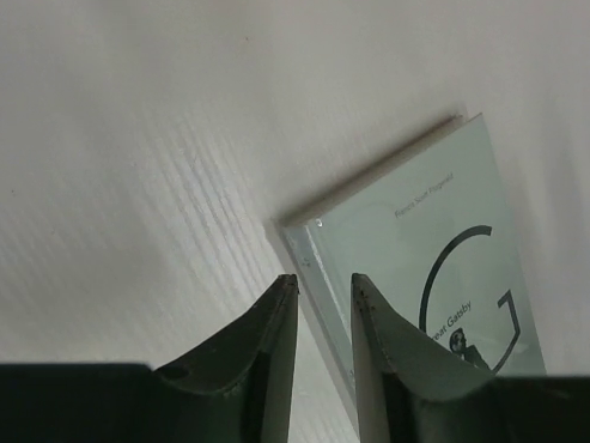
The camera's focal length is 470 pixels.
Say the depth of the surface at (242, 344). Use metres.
Around 0.089 m.
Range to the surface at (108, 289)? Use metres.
Around 0.182 m.
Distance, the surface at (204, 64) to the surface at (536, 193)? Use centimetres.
Around 27.2 cm.
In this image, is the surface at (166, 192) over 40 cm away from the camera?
No.
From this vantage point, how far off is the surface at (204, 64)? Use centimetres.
Around 19.8 cm.
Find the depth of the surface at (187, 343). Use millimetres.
Around 201 mm.
